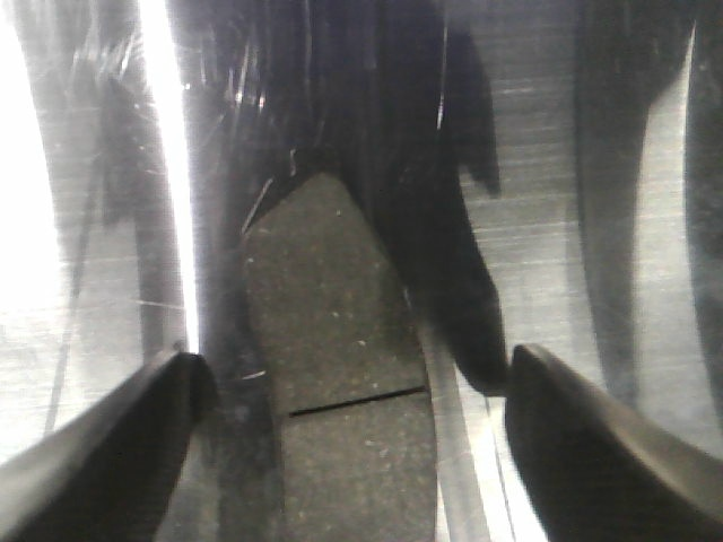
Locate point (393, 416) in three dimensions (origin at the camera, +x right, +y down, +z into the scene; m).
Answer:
(0.010, 0.038, 0.126)

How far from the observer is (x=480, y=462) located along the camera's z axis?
0.14 meters

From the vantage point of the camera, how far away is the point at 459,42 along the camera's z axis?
13.2 cm

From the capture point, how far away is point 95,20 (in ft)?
0.41

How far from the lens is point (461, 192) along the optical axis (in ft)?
0.45

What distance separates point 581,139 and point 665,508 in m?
0.09

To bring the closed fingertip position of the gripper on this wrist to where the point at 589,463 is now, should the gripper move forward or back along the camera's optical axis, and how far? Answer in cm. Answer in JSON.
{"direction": "back", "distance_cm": 3.6}

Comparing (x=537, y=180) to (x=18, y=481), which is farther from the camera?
(x=537, y=180)

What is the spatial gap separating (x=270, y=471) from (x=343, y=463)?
0.02 meters

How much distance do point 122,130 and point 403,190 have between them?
0.222ft

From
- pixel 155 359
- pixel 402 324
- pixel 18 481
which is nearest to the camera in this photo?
pixel 18 481

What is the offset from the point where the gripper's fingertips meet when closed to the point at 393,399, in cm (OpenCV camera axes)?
(1.0, 0.5, 0.6)

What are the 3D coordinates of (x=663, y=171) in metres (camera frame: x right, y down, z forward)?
(0.076, -0.018, 0.135)

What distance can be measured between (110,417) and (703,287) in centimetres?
13.8

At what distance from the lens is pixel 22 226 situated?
129 millimetres

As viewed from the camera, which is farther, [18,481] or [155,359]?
[155,359]

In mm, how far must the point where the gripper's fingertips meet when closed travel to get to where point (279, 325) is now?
21

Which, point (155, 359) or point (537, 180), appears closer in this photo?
point (155, 359)

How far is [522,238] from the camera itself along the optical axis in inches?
5.44

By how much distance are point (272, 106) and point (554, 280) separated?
8.1cm

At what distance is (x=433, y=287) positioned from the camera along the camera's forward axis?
13.5cm

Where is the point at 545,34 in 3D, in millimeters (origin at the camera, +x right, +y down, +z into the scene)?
(47, -50, 133)

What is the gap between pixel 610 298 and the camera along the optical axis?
5.51 inches

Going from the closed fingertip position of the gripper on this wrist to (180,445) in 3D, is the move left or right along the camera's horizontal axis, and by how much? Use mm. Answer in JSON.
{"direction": "left", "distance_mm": 33}

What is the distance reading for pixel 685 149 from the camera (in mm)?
135

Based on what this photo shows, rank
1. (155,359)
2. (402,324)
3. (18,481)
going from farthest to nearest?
(402,324) → (155,359) → (18,481)

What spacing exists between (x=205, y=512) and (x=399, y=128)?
103 mm
